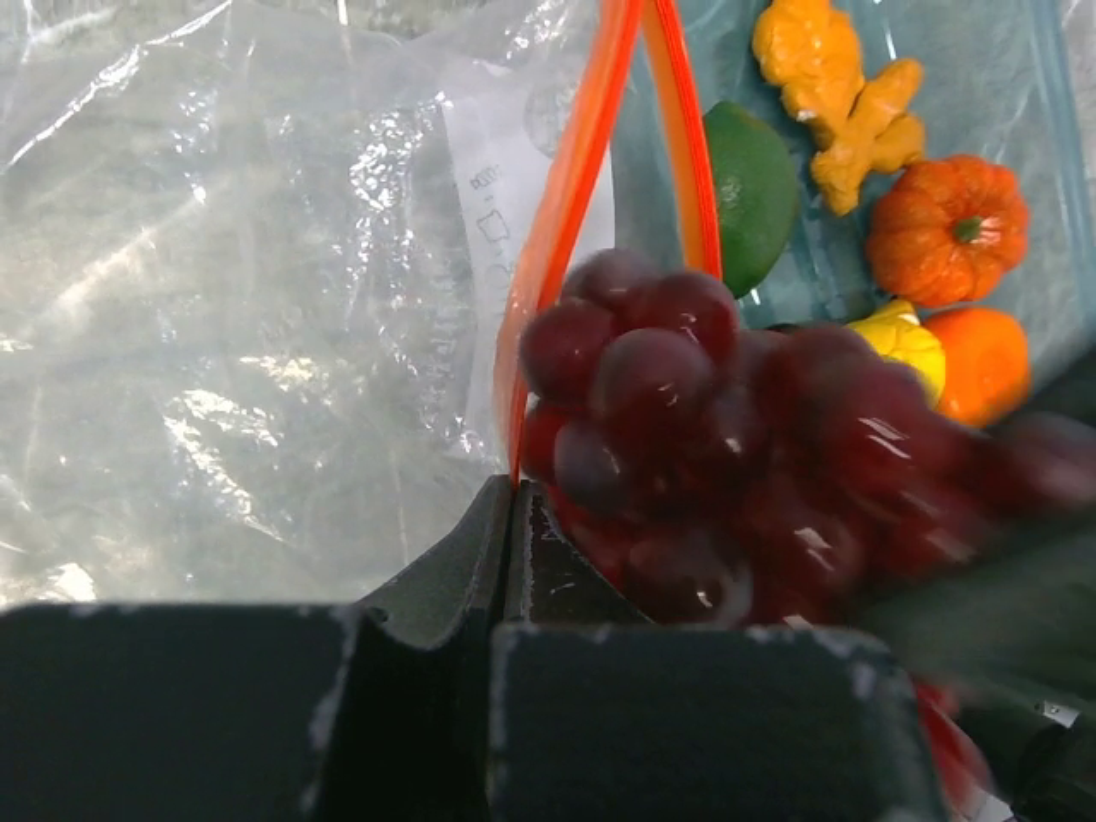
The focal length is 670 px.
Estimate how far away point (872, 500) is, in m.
0.105
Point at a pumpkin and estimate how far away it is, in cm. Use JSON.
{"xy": [949, 226], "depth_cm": 35.1}
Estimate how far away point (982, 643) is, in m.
0.104
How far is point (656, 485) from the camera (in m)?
0.119
